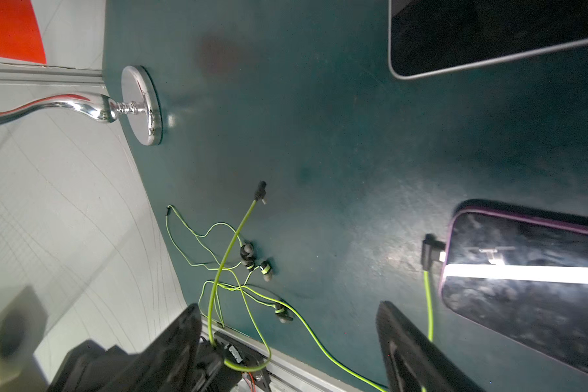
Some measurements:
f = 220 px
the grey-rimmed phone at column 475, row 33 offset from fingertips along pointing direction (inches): 2.9
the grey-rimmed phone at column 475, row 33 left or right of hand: right
